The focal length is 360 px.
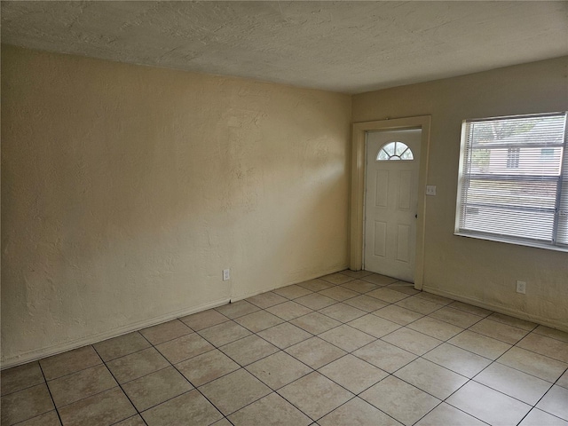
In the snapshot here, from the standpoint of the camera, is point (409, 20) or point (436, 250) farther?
point (436, 250)

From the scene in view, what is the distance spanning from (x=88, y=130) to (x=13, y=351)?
177cm

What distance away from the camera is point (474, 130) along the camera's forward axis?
367 cm

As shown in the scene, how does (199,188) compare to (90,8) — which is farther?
(199,188)

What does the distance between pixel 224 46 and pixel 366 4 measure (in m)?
1.13

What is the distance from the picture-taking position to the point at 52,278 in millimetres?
2812

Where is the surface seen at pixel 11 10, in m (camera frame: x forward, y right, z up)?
(1.97, -1.51, 1.12)

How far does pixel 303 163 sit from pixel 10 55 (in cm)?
291

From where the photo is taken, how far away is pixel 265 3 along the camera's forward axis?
1.92 metres

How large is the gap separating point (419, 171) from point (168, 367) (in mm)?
3278

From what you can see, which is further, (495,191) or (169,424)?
(495,191)

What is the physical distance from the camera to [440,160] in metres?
3.91

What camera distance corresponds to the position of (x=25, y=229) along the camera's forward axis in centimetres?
267

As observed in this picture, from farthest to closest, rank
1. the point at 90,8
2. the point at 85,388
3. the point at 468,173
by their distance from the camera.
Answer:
1. the point at 468,173
2. the point at 85,388
3. the point at 90,8

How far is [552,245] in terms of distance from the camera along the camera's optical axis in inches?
127

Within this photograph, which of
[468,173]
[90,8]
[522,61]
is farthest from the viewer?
[468,173]

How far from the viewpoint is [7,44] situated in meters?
2.51

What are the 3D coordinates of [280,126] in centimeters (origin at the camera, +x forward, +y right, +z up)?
(411, -5, 100)

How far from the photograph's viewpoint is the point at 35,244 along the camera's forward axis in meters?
2.72

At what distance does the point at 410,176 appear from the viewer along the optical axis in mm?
4348

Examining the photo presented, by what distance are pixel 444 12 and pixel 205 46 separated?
1621 mm

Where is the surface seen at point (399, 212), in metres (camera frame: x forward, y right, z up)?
(4.50, 1.46, 0.01)

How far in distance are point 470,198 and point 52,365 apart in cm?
408
